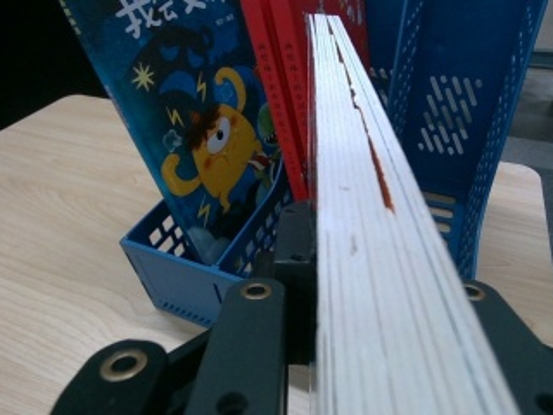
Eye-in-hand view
Please determine how far apart the rack seen at column 173, row 274 and the yellow monster seen at column 192, row 130 are. Answer in cm.
11.1
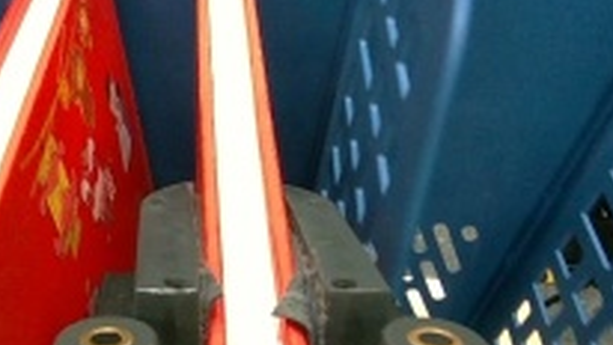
Please determine how far apart the point at column 486, row 289 and the point at column 608, row 135 are. Answer in cm.
8.8
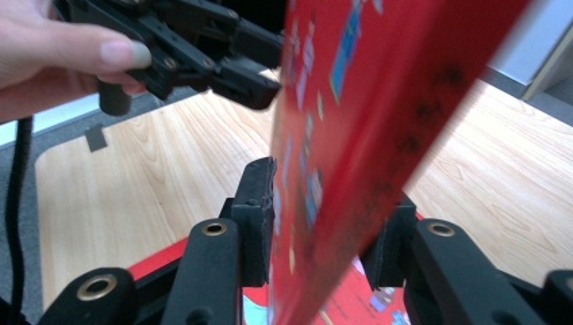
Please determine how far apart the point at column 510, row 132 and the point at column 527, row 31 are. Answer in cm.
120.6
